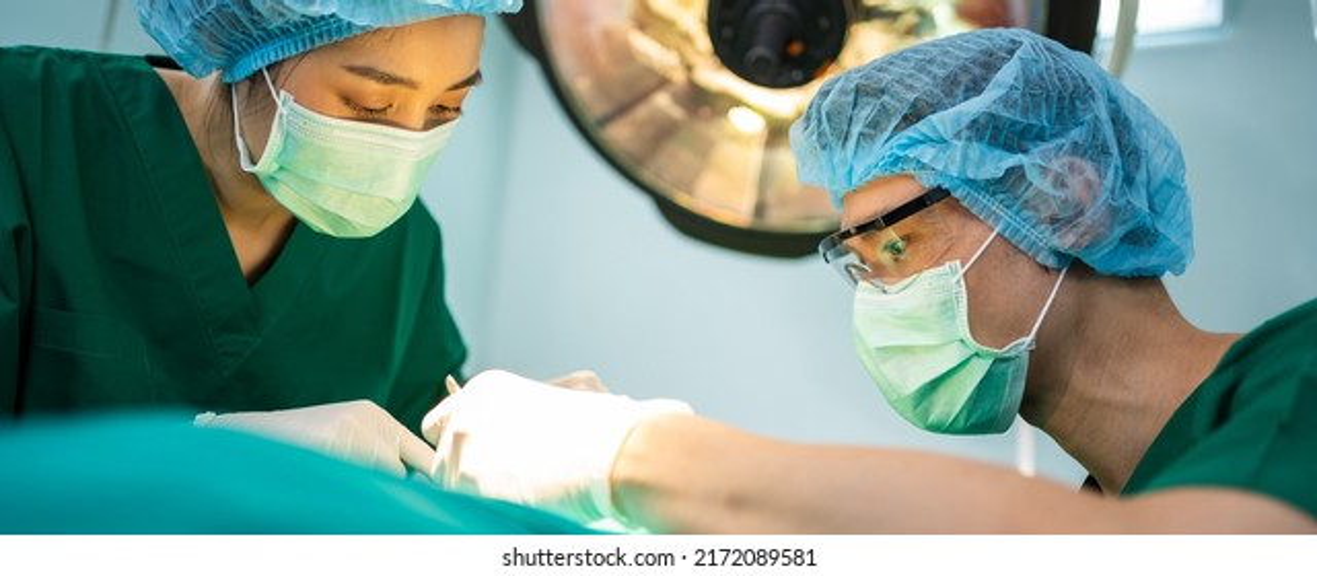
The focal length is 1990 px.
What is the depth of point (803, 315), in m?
2.165
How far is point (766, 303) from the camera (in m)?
2.175
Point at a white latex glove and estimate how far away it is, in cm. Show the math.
Position in the image: (536, 443)
Edges: (422, 433), (690, 412)
Apparent size = √((690 - 422)² + (433 - 412)²) = 269 px
Physical size ≈ 16.4 cm
Distance = focal length · physical size / apparent size = 1990 · 16.4 / 269 = 121.3 cm
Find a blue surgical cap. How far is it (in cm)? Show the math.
Position in the image: (1009, 149)
Edges: (820, 91), (1186, 202)
Apparent size = √((1186 - 820)² + (202 - 91)²) = 382 px
Physical size ≈ 27.1 cm
Distance = focal length · physical size / apparent size = 1990 · 27.1 / 382 = 141.2 cm
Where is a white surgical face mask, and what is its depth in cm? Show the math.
Position in the image: (340, 167)
Edges: (239, 149), (420, 182)
Apparent size = √((420 - 239)² + (182 - 149)²) = 184 px
Physical size ≈ 13.7 cm
Distance = focal length · physical size / apparent size = 1990 · 13.7 / 184 = 148.2 cm
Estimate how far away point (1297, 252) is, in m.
1.939
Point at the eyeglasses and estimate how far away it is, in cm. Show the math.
Position in the image: (892, 241)
Edges: (832, 266), (945, 219)
Apparent size = √((945 - 832)² + (266 - 219)²) = 122 px
Physical size ≈ 8.9 cm
Distance = focal length · physical size / apparent size = 1990 · 8.9 / 122 = 145.2 cm
